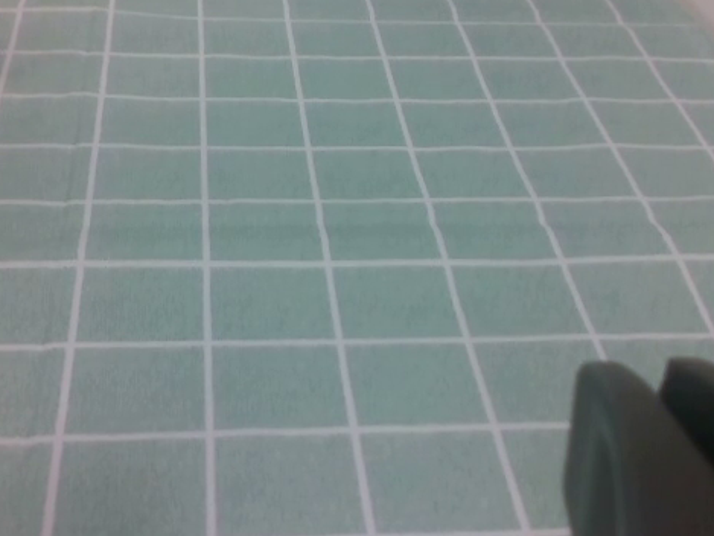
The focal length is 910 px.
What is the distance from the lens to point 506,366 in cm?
34.3

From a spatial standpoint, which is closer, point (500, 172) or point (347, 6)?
point (500, 172)

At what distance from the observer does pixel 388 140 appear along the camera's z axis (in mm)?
434

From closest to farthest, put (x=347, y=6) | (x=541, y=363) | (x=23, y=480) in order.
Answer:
(x=23, y=480) < (x=541, y=363) < (x=347, y=6)

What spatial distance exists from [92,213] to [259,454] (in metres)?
0.133

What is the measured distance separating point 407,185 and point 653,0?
0.255m

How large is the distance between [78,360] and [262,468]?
0.077 m

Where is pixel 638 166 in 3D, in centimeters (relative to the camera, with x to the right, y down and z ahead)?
(13.2, -4.8, 44.4)

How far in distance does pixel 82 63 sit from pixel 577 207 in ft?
0.810

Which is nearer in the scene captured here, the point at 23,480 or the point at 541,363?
the point at 23,480

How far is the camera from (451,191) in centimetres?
41.2

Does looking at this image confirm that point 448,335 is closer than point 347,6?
Yes

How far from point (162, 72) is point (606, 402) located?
0.382 meters

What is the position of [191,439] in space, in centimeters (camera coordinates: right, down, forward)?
(-5.5, 5.7, 30.1)

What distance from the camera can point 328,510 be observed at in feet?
0.950

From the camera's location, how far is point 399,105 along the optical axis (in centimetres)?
45.5

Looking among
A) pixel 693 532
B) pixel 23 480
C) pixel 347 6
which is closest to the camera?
pixel 693 532

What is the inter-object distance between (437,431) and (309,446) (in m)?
0.045

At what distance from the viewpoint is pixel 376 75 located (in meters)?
0.473

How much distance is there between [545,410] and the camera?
33.1cm

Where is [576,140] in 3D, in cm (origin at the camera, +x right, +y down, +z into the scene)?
(10.6, -6.2, 45.3)

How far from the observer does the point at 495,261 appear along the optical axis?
1.256 feet

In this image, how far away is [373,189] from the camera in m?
0.406
